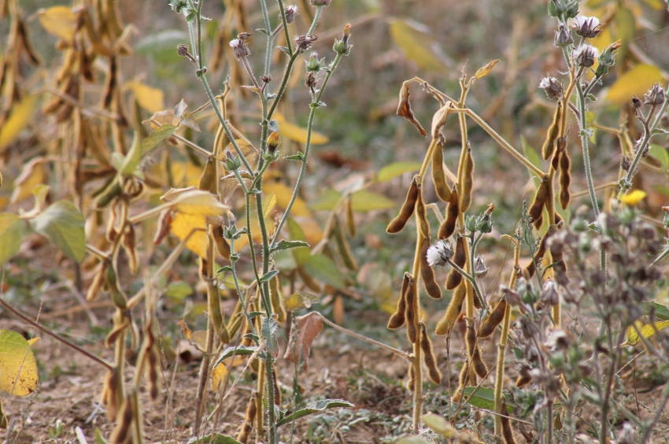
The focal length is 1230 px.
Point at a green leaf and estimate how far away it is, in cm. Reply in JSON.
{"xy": [314, 409], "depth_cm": 88.0}
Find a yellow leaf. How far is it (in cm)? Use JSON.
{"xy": [194, 201], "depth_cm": 78.9}
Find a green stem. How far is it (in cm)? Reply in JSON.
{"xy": [306, 149], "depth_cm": 89.2}
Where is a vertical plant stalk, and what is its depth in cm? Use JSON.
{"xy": [505, 340], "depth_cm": 87.6}
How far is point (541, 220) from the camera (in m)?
0.91
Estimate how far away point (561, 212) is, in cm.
89.5
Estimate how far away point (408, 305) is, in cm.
90.1
